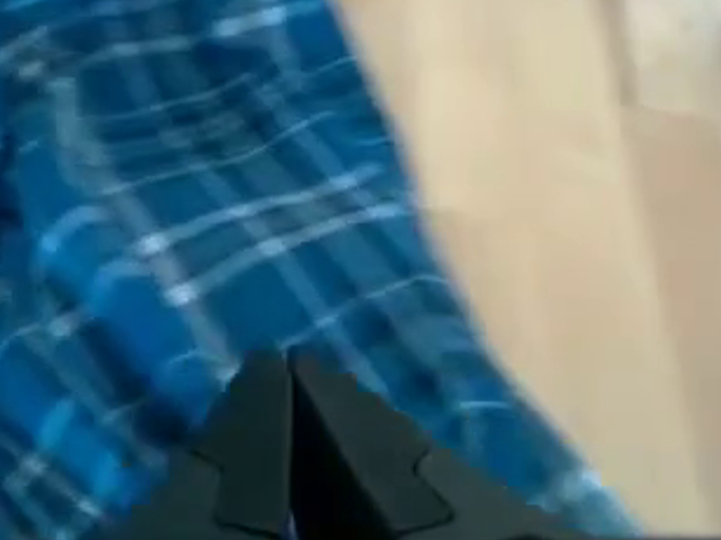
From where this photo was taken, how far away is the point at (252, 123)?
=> 0.260 m
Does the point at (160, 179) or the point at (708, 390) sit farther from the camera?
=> the point at (708, 390)
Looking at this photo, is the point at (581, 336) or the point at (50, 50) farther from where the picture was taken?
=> the point at (581, 336)
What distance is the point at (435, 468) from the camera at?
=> 0.073 m
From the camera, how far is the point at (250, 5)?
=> 0.274 m
